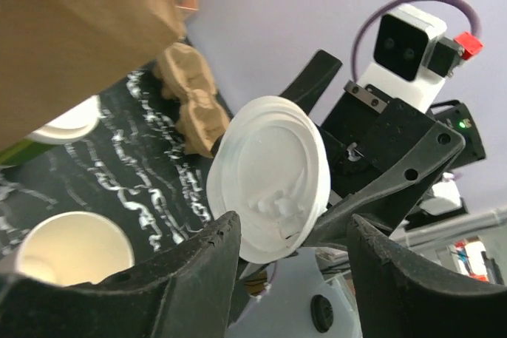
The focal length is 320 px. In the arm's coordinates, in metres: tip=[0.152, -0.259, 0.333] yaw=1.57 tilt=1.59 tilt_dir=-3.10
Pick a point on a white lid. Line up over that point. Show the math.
White lid: pixel (269, 183)
Going straight down, the gripper lands: left of the image
Offset right in the image: about 0.006 m
Offset up in the image: about 0.036 m
Image right, in the arm's axes = (cos(yaw), sin(yaw)) = (cos(1.57), sin(1.57)) = (0.001, 1.000)
Image up, in the arm's axes = (-sin(yaw), cos(yaw)) = (-1.000, 0.001)
Move = offset right * image right + offset up * image up = 0.006 * (0.001, 1.000) + 0.036 * (-1.000, 0.001) = (-0.036, 0.006) m
New position = tip + move = (0.152, -0.259) + (-0.036, 0.006) = (0.116, -0.253) m
Length of the move = sqrt((-0.036)^2 + 0.006^2) = 0.036 m
Already lined up (within 0.02 m)? 0.036 >= 0.02, so no
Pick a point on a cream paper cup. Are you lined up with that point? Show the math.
Cream paper cup: pixel (75, 251)
Going straight down, the gripper lands: left of the image
Offset right in the image: about -0.001 m
Offset up in the image: about 0.047 m
Image right, in the arm's axes = (cos(yaw), sin(yaw)) = (cos(1.57), sin(1.57)) = (0.001, 1.000)
Image up, in the arm's axes = (-sin(yaw), cos(yaw)) = (-1.000, 0.001)
Move = offset right * image right + offset up * image up = -0.001 * (0.001, 1.000) + 0.047 * (-1.000, 0.001) = (-0.047, -0.001) m
New position = tip + move = (0.152, -0.259) + (-0.047, -0.001) = (0.105, -0.260) m
Length of the move = sqrt((-0.047)^2 + (-0.001)^2) = 0.047 m
Lined up (within 0.02 m)? 0.047 >= 0.02, so no
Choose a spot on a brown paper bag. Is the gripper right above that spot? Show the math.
Brown paper bag: pixel (69, 44)
Going straight down, the gripper lands: left of the image
Offset right in the image: about -0.103 m, ignoring height (the point only appears right of the landing spot because of the viewpoint)
Offset up in the image: about 0.057 m
Image right, in the arm's axes = (cos(yaw), sin(yaw)) = (cos(1.57), sin(1.57)) = (0.001, 1.000)
Image up, in the arm's axes = (-sin(yaw), cos(yaw)) = (-1.000, 0.001)
Move = offset right * image right + offset up * image up = -0.103 * (0.001, 1.000) + 0.057 * (-1.000, 0.001) = (-0.057, -0.103) m
New position = tip + move = (0.152, -0.259) + (-0.057, -0.103) = (0.095, -0.362) m
Length of the move = sqrt((-0.057)^2 + (-0.103)^2) = 0.118 m
Lined up (within 0.02 m)? 0.118 >= 0.02, so no
